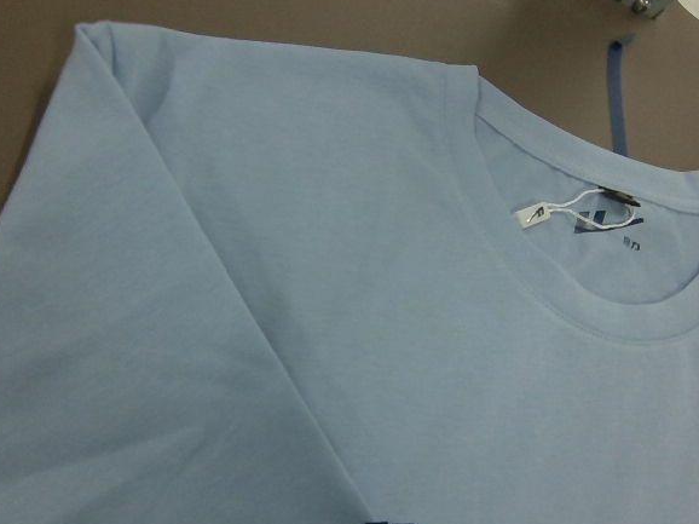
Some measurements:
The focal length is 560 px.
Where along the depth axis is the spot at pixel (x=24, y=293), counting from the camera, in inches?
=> 6.5
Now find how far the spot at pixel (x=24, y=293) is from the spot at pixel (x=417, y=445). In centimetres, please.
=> 13.5
